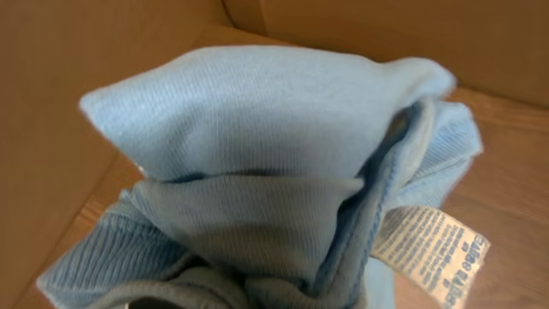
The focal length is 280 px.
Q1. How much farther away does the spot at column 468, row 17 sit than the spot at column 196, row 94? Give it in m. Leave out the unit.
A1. 0.25

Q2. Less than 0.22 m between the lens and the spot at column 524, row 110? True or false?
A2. false

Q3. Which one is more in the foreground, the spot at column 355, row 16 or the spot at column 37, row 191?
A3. spot at column 37, row 191

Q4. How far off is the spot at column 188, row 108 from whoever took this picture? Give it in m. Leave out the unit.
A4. 0.07

